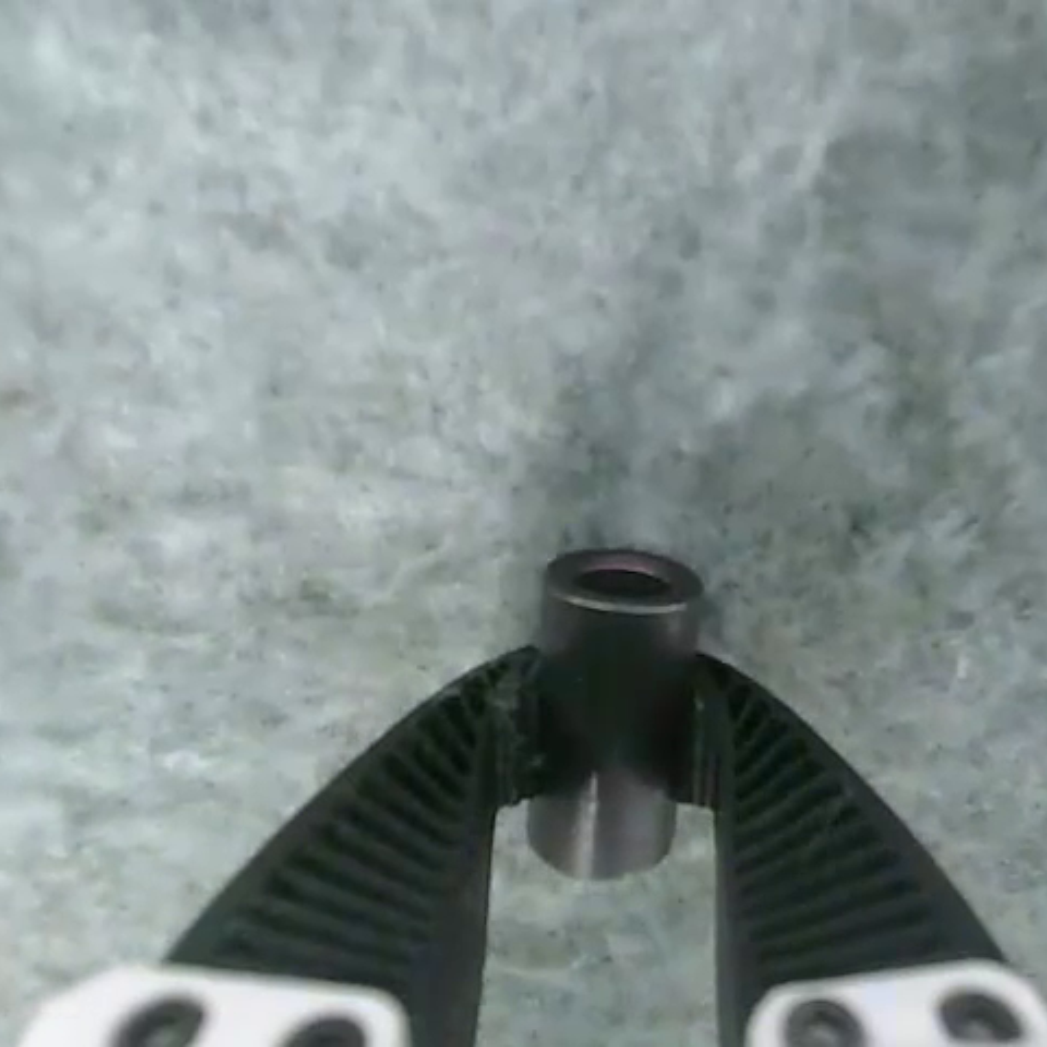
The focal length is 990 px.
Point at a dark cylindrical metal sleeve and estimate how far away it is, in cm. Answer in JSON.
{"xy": [616, 679], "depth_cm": 10.8}
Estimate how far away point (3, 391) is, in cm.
11.7
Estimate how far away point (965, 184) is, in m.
0.109
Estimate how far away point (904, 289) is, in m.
0.112
